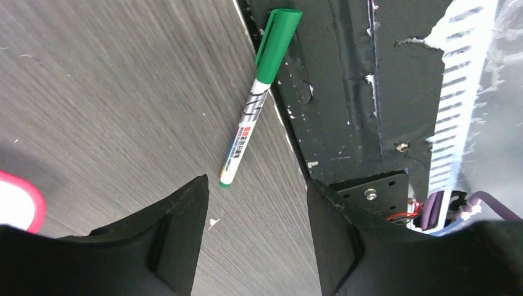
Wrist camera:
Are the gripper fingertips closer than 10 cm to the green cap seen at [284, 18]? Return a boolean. true
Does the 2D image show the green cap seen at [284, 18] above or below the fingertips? above
